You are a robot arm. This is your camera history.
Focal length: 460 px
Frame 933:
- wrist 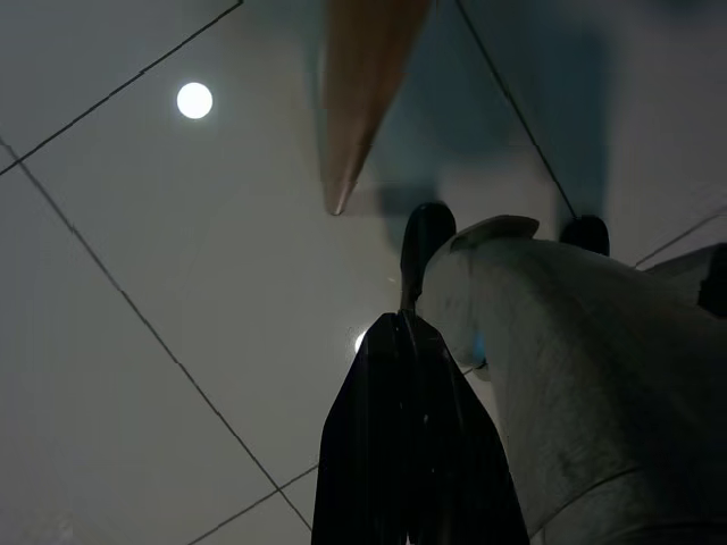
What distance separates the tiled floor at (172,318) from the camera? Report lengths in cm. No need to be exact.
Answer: 64 cm
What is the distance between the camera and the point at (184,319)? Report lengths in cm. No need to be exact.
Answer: 64 cm
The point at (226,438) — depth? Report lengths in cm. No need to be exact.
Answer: 68 cm
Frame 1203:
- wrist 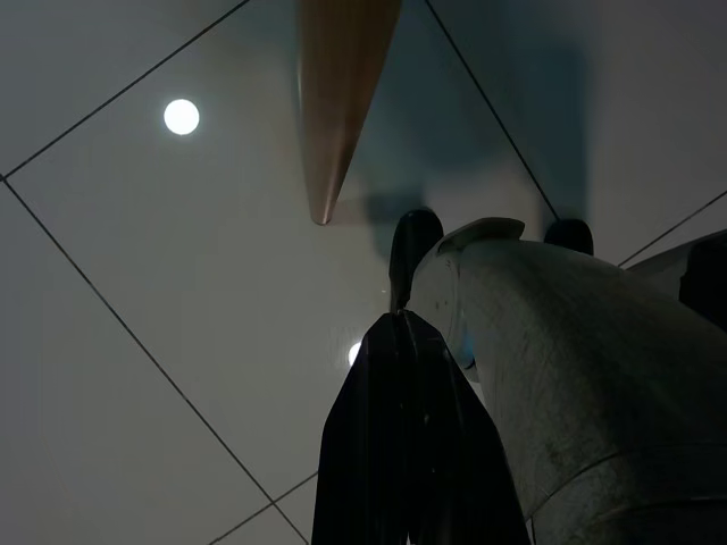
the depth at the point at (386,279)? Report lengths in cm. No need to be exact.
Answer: 63 cm
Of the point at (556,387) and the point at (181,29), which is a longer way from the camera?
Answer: the point at (181,29)
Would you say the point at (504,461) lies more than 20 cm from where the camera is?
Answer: no
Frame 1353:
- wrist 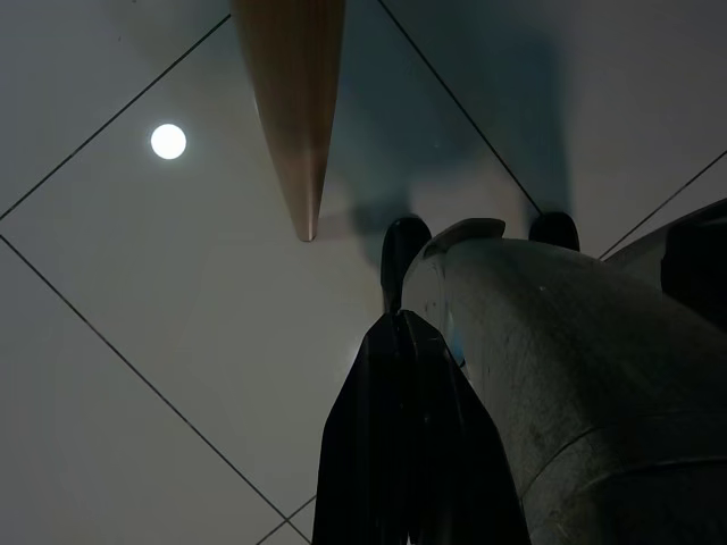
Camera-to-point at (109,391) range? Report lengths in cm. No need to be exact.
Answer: 65 cm
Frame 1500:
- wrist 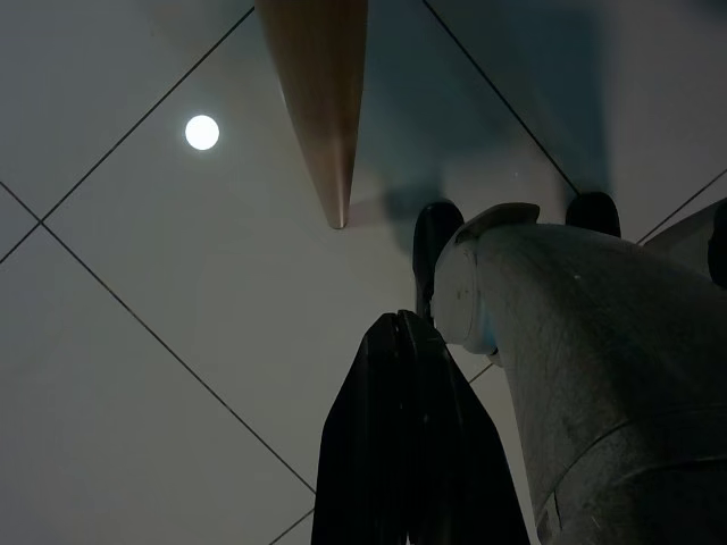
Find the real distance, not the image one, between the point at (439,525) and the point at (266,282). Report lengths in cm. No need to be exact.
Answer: 60 cm
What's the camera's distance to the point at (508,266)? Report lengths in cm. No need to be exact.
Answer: 20 cm
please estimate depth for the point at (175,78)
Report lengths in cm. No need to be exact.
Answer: 58 cm
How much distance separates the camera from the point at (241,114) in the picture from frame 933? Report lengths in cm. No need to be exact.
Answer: 58 cm
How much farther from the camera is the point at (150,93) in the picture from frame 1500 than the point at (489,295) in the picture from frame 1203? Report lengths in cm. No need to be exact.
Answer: 39 cm
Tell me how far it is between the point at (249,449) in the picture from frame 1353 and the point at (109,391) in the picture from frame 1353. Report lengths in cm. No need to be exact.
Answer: 21 cm
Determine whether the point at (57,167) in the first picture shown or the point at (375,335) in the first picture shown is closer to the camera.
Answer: the point at (375,335) in the first picture shown
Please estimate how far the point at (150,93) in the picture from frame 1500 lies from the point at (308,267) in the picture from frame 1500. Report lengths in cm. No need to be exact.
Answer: 30 cm
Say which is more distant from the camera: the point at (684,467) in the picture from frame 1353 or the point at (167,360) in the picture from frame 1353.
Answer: the point at (167,360) in the picture from frame 1353
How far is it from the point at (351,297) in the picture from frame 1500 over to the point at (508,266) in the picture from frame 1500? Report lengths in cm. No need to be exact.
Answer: 45 cm
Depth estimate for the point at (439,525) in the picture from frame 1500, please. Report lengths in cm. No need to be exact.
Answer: 6 cm
